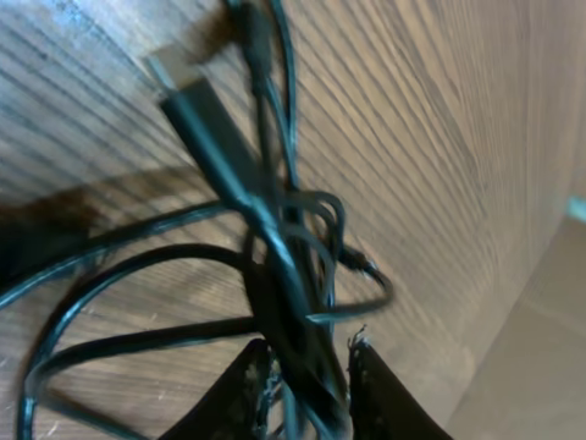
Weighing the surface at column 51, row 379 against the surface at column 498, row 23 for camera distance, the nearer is the surface at column 51, row 379.
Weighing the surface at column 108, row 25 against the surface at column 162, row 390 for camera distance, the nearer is the surface at column 108, row 25.
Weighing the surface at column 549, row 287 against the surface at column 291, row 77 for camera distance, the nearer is the surface at column 291, row 77.
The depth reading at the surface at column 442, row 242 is 352mm.
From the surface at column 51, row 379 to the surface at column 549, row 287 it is 889mm.
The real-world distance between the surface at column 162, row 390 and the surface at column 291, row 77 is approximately 146mm.
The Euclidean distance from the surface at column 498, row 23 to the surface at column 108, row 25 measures 257mm.
